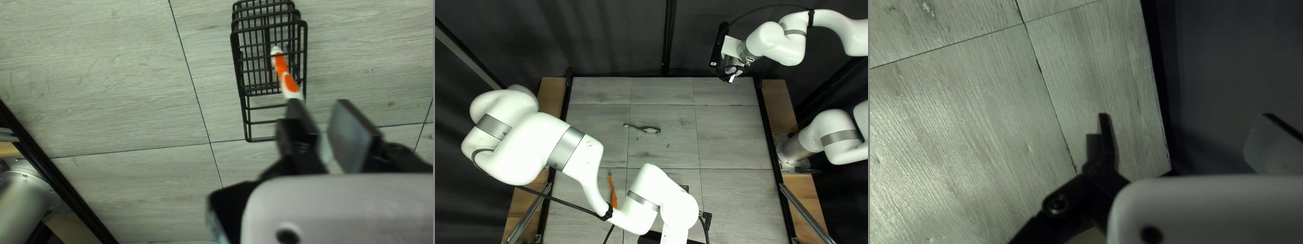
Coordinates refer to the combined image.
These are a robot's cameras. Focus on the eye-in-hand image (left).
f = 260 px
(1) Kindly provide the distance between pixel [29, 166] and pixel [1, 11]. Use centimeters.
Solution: 29.5 centimeters
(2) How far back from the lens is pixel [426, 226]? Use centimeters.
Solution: 6.7 centimeters
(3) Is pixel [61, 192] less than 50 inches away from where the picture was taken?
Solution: yes
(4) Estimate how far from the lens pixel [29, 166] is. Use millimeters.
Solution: 484 millimeters
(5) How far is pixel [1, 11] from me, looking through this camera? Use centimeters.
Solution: 30.8 centimeters
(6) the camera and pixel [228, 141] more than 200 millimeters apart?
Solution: yes
